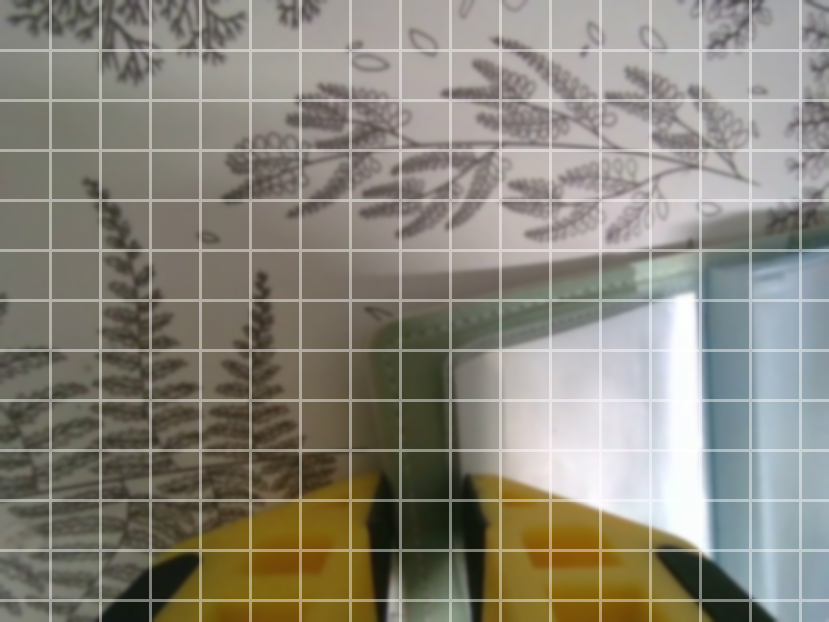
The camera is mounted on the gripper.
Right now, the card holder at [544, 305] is 4 cm from the gripper tips.
